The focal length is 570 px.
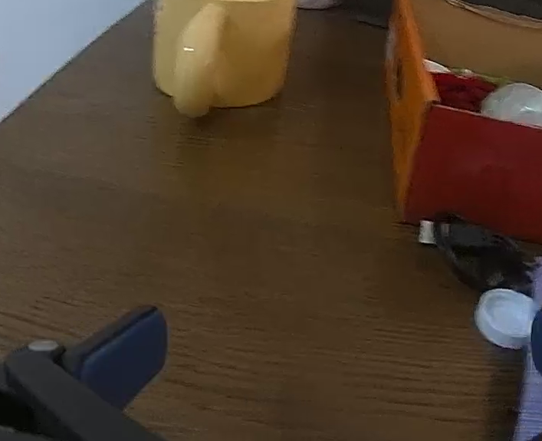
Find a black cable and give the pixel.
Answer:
[469, 241]

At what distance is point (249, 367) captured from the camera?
0.219 m

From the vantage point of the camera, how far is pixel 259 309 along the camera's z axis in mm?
244

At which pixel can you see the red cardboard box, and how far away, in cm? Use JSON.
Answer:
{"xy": [514, 173], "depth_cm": 26.6}

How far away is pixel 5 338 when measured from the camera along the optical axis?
0.214m

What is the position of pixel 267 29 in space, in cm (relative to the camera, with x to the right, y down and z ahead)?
(-0.4, -12.2, 35.5)

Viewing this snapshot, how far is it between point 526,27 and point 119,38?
0.349m

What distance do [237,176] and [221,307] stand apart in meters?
0.100

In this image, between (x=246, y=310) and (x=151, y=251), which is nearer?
(x=246, y=310)

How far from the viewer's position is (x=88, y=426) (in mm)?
73

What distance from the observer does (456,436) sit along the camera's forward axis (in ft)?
0.648

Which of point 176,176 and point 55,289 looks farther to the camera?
point 176,176

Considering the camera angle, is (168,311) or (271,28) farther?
(271,28)

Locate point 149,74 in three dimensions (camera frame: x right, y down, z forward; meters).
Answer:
(-0.092, -0.107, 0.412)

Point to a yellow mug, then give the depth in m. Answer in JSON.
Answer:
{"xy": [226, 33], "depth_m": 0.341}

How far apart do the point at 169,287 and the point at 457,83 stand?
23.5cm

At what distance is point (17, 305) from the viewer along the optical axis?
0.228 meters

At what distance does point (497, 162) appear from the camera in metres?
0.263

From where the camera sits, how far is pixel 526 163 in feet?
0.858

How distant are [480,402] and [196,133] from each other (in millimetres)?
230
